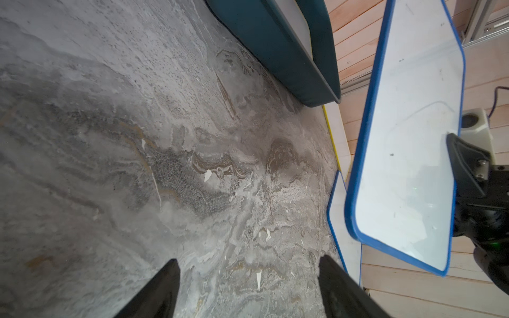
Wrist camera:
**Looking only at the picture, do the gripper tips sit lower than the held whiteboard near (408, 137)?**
yes

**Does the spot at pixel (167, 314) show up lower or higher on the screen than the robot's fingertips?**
lower

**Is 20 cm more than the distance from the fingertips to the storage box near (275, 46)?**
no

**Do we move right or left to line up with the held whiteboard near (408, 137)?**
right

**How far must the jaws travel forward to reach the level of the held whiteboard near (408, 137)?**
9.0 cm

